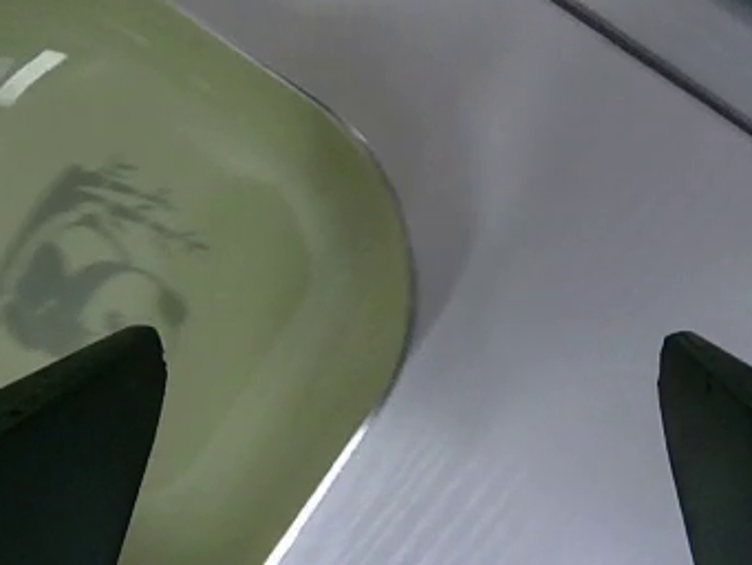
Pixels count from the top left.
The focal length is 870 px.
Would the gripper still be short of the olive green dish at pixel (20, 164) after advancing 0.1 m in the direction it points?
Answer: No
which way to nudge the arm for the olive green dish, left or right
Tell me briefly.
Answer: Left, as far as I can tell.
